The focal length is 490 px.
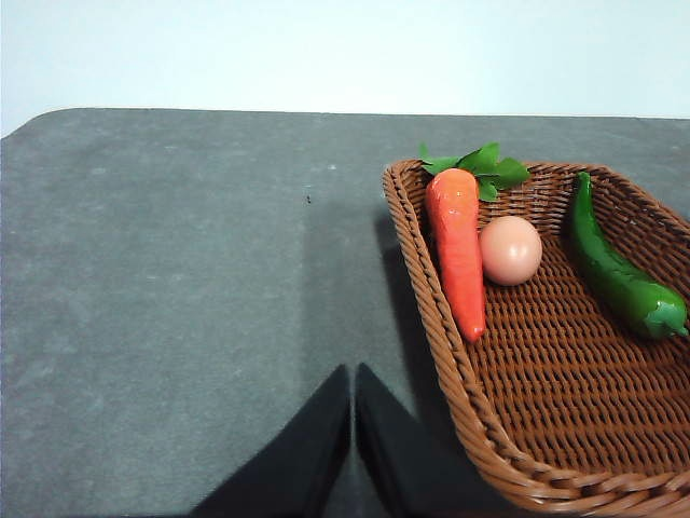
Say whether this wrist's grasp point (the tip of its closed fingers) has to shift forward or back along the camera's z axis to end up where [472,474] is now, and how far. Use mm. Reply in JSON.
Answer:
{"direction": "back", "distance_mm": 48}

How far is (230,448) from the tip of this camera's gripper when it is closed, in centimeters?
14.8

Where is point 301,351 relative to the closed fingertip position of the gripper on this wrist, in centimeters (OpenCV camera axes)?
(-3.3, 2.6, 17.6)

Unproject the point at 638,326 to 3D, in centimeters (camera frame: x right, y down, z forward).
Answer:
(16.7, 3.9, 28.9)

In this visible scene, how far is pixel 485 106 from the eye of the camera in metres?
0.733

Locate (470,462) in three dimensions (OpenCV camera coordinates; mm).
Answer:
(46, 79, 192)

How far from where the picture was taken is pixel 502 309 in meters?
0.324

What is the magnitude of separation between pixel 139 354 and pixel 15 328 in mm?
85

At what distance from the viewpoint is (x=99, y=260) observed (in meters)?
0.371

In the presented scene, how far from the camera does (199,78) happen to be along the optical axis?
2.200 feet

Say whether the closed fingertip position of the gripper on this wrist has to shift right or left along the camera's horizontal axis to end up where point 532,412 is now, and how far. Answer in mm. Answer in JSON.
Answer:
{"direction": "right", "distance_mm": 91}

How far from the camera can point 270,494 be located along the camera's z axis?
70 mm

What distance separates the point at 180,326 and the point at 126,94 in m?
0.492

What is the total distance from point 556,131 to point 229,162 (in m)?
0.450

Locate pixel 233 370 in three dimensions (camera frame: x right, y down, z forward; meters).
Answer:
(-0.069, 0.064, 0.284)

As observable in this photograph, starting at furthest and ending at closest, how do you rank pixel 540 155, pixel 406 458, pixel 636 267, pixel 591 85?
pixel 591 85 > pixel 540 155 > pixel 636 267 > pixel 406 458

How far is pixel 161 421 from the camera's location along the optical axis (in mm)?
252

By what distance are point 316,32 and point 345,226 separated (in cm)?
35.0

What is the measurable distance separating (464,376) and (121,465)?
16.4 cm

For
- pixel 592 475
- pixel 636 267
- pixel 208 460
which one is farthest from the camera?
pixel 636 267

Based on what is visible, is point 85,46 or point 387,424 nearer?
point 387,424

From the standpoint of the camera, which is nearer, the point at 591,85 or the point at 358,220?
the point at 358,220

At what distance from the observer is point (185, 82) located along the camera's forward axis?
672 mm

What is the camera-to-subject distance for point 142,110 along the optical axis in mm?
683

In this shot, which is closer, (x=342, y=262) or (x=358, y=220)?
(x=342, y=262)

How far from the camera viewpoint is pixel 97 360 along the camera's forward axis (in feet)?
0.935

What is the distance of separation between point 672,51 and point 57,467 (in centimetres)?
86.7
